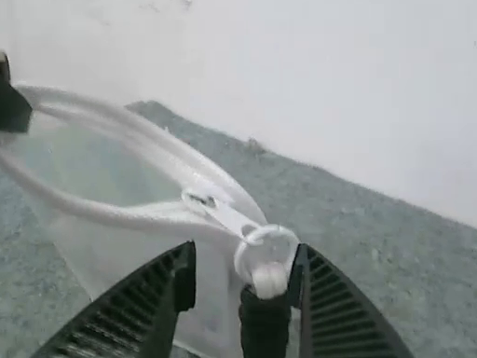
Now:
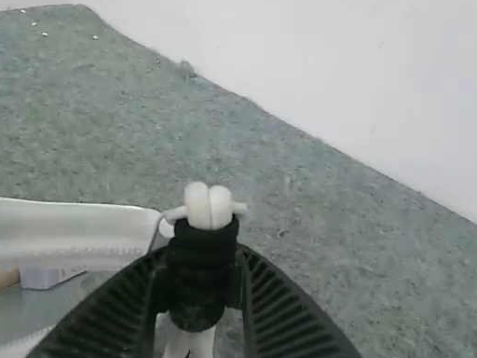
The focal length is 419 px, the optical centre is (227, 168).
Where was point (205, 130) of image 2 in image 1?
[281, 207]
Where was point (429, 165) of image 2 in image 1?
out of view
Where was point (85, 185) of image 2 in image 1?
hidden
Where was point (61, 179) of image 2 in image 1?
hidden
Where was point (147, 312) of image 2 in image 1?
on the gripper
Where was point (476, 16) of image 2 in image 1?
out of view
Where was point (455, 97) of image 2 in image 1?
out of view
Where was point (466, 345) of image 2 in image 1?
out of view
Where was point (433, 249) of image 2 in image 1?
out of view
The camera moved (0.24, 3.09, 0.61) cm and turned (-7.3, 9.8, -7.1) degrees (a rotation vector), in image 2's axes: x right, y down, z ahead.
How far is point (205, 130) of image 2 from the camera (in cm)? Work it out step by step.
In image 1: (281, 207)
Lens distortion: small
Corrected for the turn = (281, 207) rotated by (7.3, -9.8, 7.1) degrees = (207, 155)
Parallax in y = 155 - 130 = 25 px
Pixels from centre = 155 - 168 = -13 px
Depth = (focal length · move down - pixels from centre · move ahead) / parallax = (419 · 3.09 - (-13) · 0.61) / 25 = (1294.71 - (-7.93)) / 25 = 1302.64 / 25 = 52.1 cm
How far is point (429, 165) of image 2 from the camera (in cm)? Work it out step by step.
In image 1: out of view, so can't triangulate
Depth ≈ 52.5 cm
